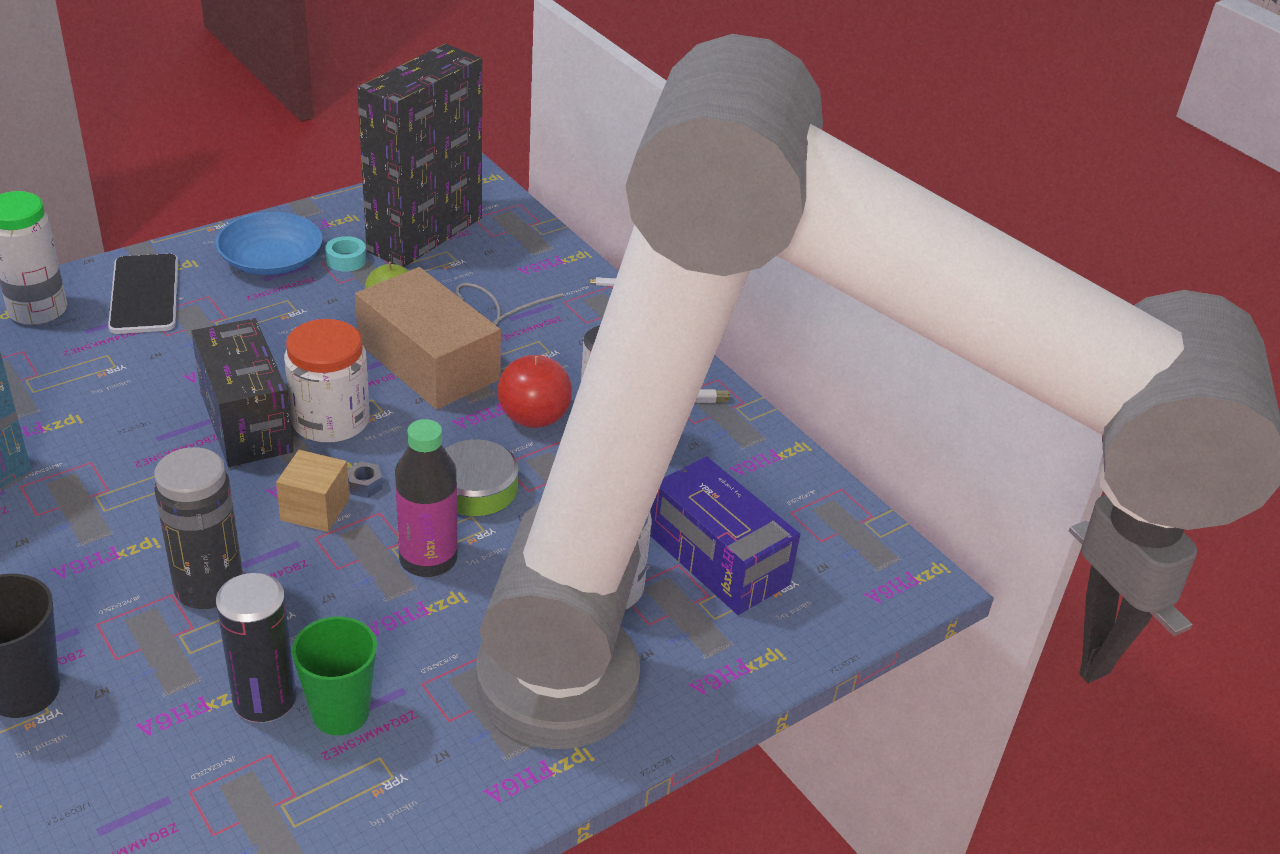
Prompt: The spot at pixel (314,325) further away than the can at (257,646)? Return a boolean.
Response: true

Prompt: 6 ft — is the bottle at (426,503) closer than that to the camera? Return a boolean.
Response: true

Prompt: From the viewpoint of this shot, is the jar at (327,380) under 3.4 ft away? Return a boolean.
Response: false

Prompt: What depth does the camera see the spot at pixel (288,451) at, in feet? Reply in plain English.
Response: Approximately 4.9 ft.

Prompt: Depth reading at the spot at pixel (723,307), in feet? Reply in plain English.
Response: Close to 3.2 ft.

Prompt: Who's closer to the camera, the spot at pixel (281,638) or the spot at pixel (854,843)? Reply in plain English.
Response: The spot at pixel (281,638) is in front.

